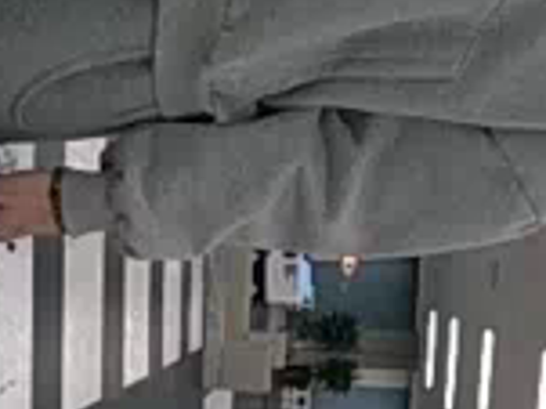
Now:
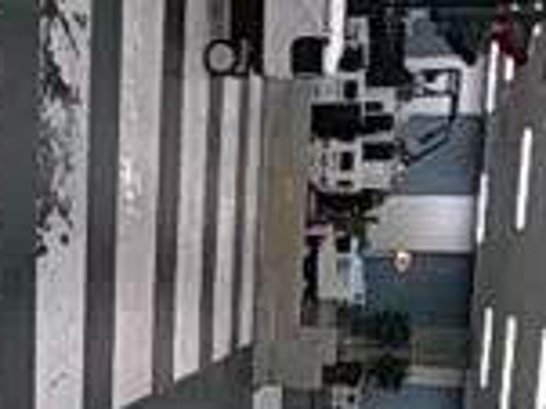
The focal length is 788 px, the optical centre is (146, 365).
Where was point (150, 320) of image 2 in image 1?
[99, 326]
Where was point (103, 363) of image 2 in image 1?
[52, 370]
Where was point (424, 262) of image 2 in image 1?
[370, 265]
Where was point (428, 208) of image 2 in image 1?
hidden
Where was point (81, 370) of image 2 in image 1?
[29, 378]
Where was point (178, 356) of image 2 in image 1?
[128, 362]
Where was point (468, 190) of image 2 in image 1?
hidden
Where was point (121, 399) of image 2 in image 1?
[70, 406]
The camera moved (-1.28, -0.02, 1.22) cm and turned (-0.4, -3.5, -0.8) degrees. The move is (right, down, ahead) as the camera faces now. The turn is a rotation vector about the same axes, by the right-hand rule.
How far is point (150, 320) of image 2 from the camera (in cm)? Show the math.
Match in image 1: (99, 326)
Lens distortion: small
Corrected for the turn = (99, 326) rotated by (0.4, 3.5, 0.8) degrees = (148, 320)
Shift in x = 148 - 150 = -2 px, too small to triangulate
Estimated depth ≈ 361.8 cm
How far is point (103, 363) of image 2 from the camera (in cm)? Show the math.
Match in image 1: (52, 370)
Lens distortion: small
Corrected for the turn = (52, 370) rotated by (0.4, 3.5, 0.8) degrees = (101, 364)
Shift in x = 101 - 103 = -2 px, too small to triangulate
Estimated depth ≈ 304.9 cm
